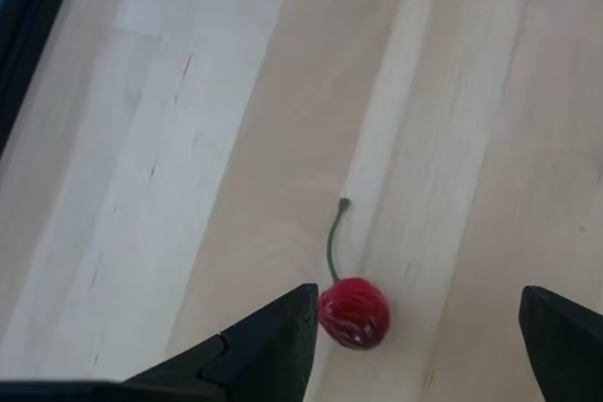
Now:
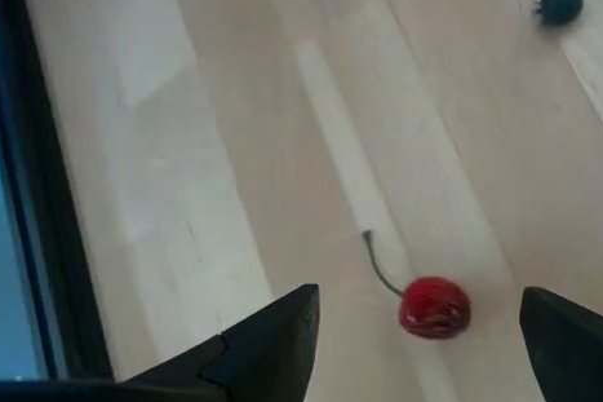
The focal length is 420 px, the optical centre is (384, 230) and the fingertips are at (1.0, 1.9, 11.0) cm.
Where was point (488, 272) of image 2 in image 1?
[423, 308]
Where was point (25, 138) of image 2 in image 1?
out of view
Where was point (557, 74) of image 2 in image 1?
[602, 202]
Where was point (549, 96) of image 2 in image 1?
[581, 214]
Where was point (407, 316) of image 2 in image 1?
[327, 305]
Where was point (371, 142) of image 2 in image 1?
[409, 128]
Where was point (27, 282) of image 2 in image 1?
out of view
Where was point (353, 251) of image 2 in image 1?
[320, 208]
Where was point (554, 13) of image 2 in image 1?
out of view
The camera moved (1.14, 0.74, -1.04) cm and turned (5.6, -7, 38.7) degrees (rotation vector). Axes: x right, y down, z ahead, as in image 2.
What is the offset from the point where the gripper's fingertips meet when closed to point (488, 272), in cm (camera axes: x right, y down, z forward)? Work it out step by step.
Match in image 1: (423, 308)
Lens distortion: small
With the camera's turn undone = (423, 308) rotated by (-5.6, 7, -38.7) degrees = (529, 290)
Parallax in x = 529 - 488 = 41 px
Pixels from centre = 529 - 384 = 145 px
Depth = (focal length * move right - pixels from centre * move ahead) / parallax = (420 * 1.14 - 145 * (-1.04)) / 41 = (478.8 - (-150.8)) / 41 = 629.6 / 41 = 15.4 cm
Right of the camera = (x - centre x) * depth / focal length = (488 - 384) * 15.4 / 420 = 3.8 cm
Down from the camera = (y - centre y) * depth / focal length = (272 - 230) * 15.4 / 420 = 1.5 cm
From the fingertips = (right, down, depth) - fingertips = (3.8, 1.5, 15.4) - (1.0, 1.9, 11.0) = (2.8, -0.4, 4.4) cm
Would closing now pinch that exact spot? no
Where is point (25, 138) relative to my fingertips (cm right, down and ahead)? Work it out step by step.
Match in image 1: out of view, so can't triangulate
Depth by eye ~ 22.4 cm
Right of the camera ~ -19.5 cm
Down from the camera ~ -4.9 cm
From the fingertips = (right, down, depth) - fingertips = (-19.5, -4.9, 22.4) - (1.0, 1.9, 11.0) = (-20.5, -6.8, 11.4) cm
Would closing now pinch that exact spot? no
